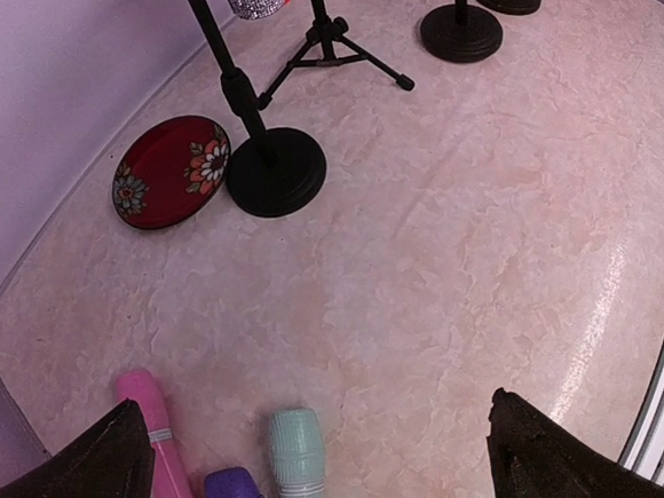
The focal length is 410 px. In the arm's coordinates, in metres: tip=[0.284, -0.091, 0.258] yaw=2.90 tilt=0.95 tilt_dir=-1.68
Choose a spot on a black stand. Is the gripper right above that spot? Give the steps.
Black stand: pixel (326, 31)
Where the gripper would land: (374, 419)
Offset right in the image ≈ -0.013 m
Offset up in the image ≈ 0.401 m
Image right, in the arm's axes = (cos(yaw), sin(yaw)) = (cos(2.90), sin(2.90)) = (-0.971, 0.239)
Image up, in the arm's axes = (-sin(yaw), cos(yaw)) = (-0.239, -0.971)
Move = offset right × image right + offset up × image up = -0.013 × (-0.971, 0.239) + 0.401 × (-0.239, -0.971) = (-0.083, -0.392) m
Target = tip + move = (0.284, -0.091) + (-0.083, -0.392) = (0.201, -0.483) m
Length of the move = √((-0.083)² + (-0.392)²) = 0.401 m
Lined up (within 0.02 m)? 0.401 ≥ 0.02, so no
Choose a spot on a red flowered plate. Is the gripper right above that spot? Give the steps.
Red flowered plate: pixel (171, 172)
Where the gripper would land: (374, 419)
Offset right in the image ≈ -0.218 m
Offset up in the image ≈ 0.275 m
Image right, in the arm's axes = (cos(yaw), sin(yaw)) = (cos(2.90), sin(2.90)) = (-0.971, 0.239)
Image up, in the arm's axes = (-sin(yaw), cos(yaw)) = (-0.239, -0.971)
Move = offset right × image right + offset up × image up = -0.218 × (-0.971, 0.239) + 0.275 × (-0.239, -0.971) = (0.146, -0.319) m
Target = tip + move = (0.284, -0.091) + (0.146, -0.319) = (0.430, -0.410) m
Length of the move = √(0.146² + (-0.319)²) = 0.351 m
Lined up (within 0.02 m)? 0.351 ≥ 0.02, so no
